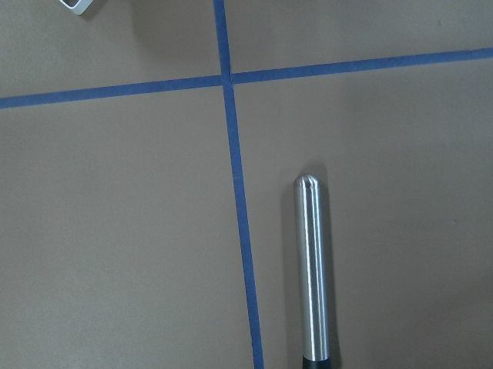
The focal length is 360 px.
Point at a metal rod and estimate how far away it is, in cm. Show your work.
Pixel: (306, 187)
Edge pixels: (300, 270), (324, 268)
Apparent span = √((324 − 300)² + (270 − 268)²) = 24 px
Physical span ≈ 2.2 cm
Distance = focal length × physical span ÷ apparent span = 360 × 2.2 ÷ 24 = 33.0 cm
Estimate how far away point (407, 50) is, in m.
0.337
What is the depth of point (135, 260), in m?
0.346
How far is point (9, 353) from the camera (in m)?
0.350
